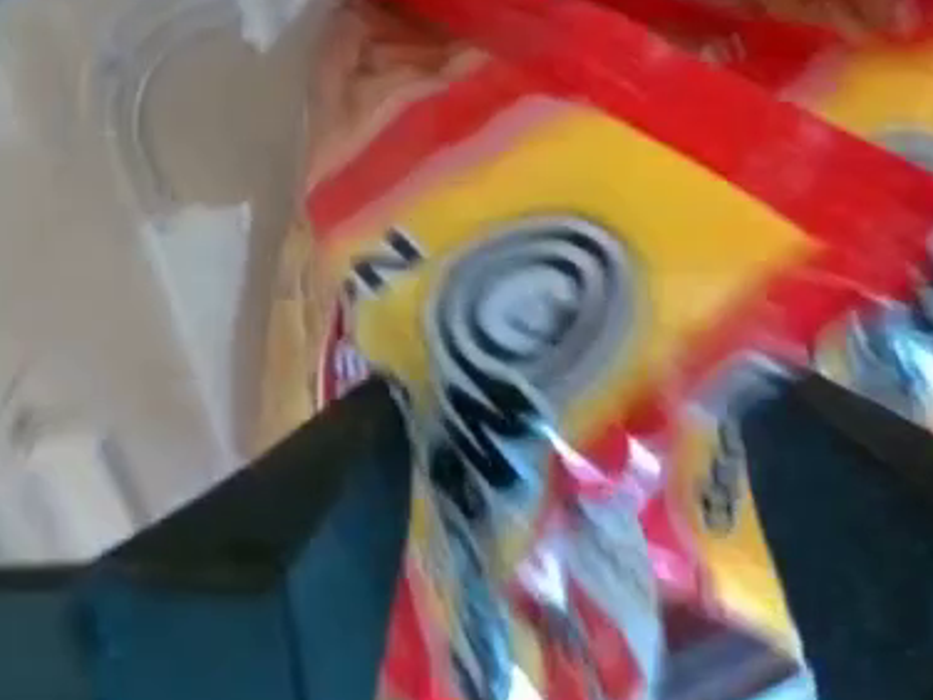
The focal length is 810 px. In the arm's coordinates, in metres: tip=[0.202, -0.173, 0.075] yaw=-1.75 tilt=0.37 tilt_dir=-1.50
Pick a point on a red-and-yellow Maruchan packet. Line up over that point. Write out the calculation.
Red-and-yellow Maruchan packet: pixel (579, 217)
Where the gripper would land: (564, 408)
Gap right in the image: about -0.003 m
Gap up in the image: about 0.028 m
Image right, in the arm's axes = (cos(yaw), sin(yaw)) = (cos(-1.75), sin(-1.75)) = (-0.178, -0.984)
Image up, in the arm's axes = (-sin(yaw), cos(yaw)) = (0.984, -0.178)
Move = gap right * image right + gap up * image up = -0.003 * (-0.178, -0.984) + 0.028 * (0.984, -0.178) = (0.028, -0.002) m
Target = tip + move = (0.202, -0.173) + (0.028, -0.002) = (0.230, -0.175) m
Distance to move = sqrt(0.028^2 + (-0.002)^2) = 0.028 m
Lined up already (within 0.02 m)? 0.028 >= 0.02, so no
